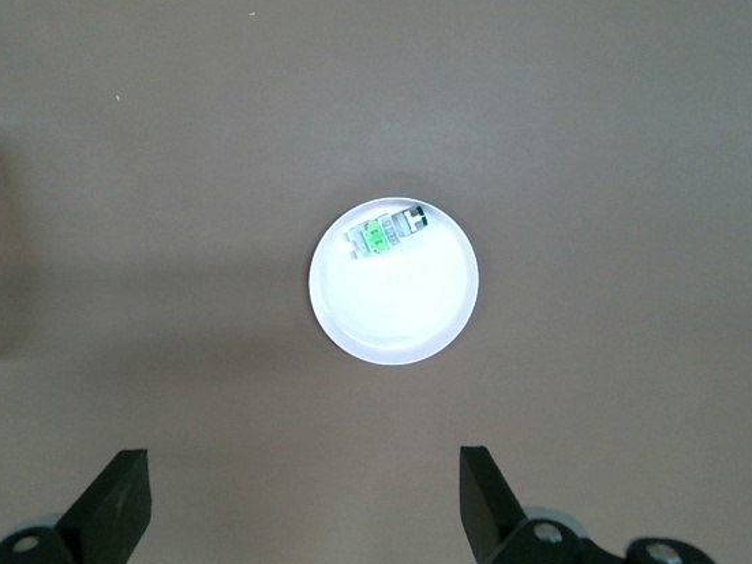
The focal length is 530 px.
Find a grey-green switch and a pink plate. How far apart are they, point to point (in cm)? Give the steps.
Grey-green switch: pixel (385, 234), depth ~ 55.3 cm
Pink plate: pixel (396, 313), depth ~ 59.4 cm
Gap across the image ~ 8.8 cm
Depth gap = 59.4 - 55.3 = 4.1 cm
Straight-line distance = sqrt(gap across the image**2 + depth gap**2) = sqrt(8.8**2 + 4.1**2) = 9.7 cm
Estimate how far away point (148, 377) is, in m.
0.598
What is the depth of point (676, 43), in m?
0.564
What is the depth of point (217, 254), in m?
0.582
